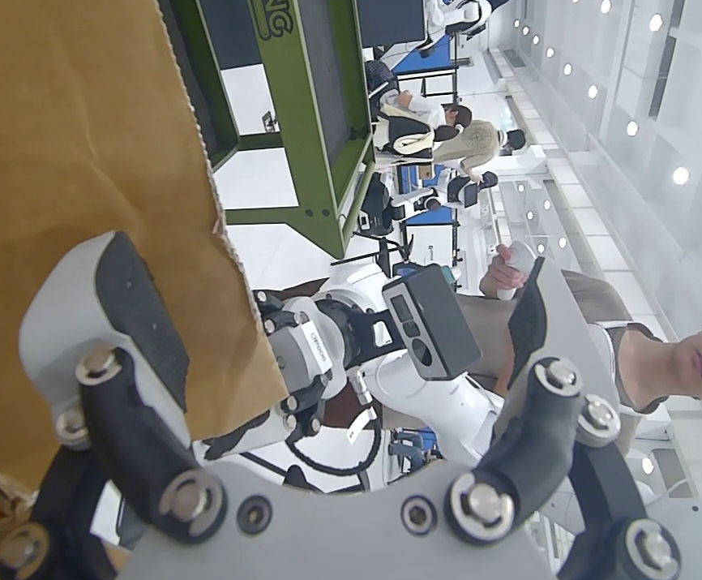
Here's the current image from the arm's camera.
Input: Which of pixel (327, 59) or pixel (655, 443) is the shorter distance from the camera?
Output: pixel (327, 59)
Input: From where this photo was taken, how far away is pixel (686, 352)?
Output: 2.7 ft
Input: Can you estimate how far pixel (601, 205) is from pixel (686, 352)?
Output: 19.2 ft
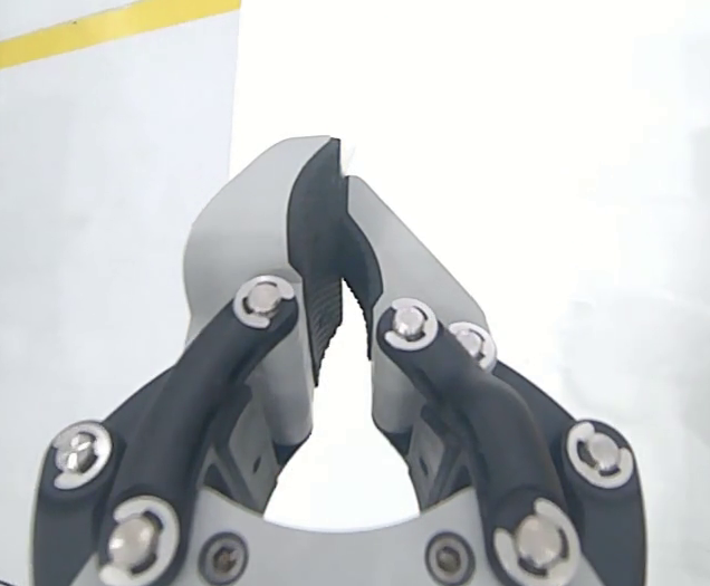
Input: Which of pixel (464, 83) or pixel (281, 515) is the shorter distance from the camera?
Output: pixel (464, 83)
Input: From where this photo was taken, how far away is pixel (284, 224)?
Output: 0.3 ft
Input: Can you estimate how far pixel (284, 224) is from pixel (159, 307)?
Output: 3.9 ft
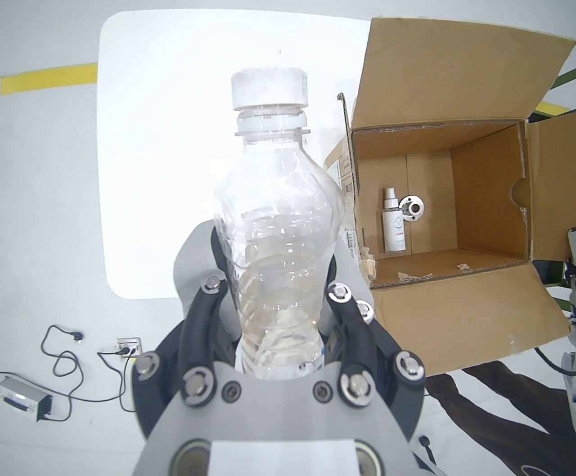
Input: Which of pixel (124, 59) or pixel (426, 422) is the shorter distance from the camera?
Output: pixel (124, 59)
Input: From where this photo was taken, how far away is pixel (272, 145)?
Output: 0.3 ft
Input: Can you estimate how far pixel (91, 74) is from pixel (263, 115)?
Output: 4.4 ft
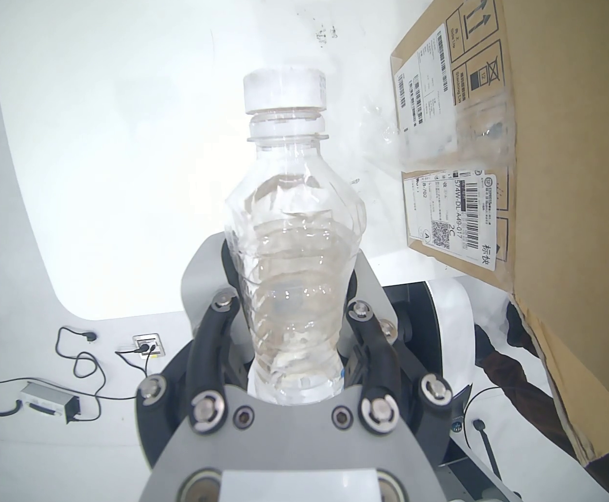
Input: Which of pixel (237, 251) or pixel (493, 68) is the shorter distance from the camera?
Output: pixel (237, 251)
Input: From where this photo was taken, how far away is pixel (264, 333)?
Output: 0.4 ft
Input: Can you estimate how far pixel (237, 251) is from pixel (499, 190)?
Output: 0.6 ft
